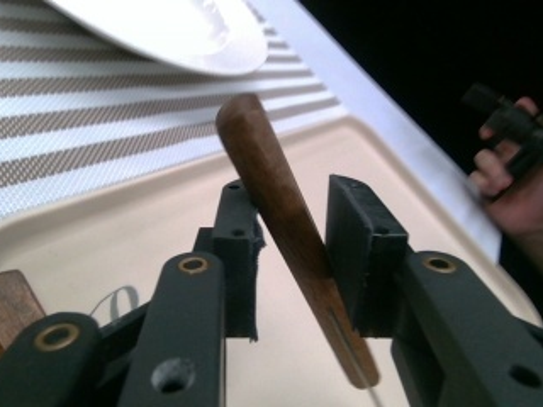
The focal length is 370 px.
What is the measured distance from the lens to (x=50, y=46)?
196mm

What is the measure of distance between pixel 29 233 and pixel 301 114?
268 millimetres

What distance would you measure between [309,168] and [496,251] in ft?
0.96

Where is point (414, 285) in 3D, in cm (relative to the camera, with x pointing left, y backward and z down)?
(-2.7, -7.0, 1.5)

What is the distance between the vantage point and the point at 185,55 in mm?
223

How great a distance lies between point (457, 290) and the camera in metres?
0.07

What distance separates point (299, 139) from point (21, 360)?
0.26 metres

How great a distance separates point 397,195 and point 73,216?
29.7cm

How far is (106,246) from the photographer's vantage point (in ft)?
0.47

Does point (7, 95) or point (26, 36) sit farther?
point (26, 36)

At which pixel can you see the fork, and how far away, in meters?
(280, 221), 0.096 meters

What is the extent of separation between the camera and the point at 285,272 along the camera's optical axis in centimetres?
20.1

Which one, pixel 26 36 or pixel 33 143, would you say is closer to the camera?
pixel 33 143

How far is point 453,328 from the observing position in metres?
0.06

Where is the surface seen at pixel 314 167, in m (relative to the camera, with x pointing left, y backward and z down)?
(-0.034, -0.292, -0.029)

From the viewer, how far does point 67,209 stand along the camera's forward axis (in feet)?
0.44

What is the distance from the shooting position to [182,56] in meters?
0.22

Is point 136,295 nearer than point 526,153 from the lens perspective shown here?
Yes
